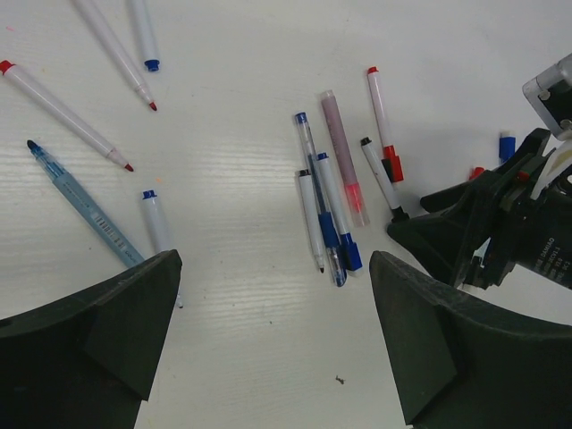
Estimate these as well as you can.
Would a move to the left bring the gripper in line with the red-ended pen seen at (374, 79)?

No.

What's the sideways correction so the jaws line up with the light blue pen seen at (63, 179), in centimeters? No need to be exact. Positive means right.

-13

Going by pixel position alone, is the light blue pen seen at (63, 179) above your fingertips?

Yes.

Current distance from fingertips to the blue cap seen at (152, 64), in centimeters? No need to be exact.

17

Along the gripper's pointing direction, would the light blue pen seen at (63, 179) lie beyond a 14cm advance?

No.

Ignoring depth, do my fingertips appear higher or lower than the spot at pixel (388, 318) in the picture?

Higher.

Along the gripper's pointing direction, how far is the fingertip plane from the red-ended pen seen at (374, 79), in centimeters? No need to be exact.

21

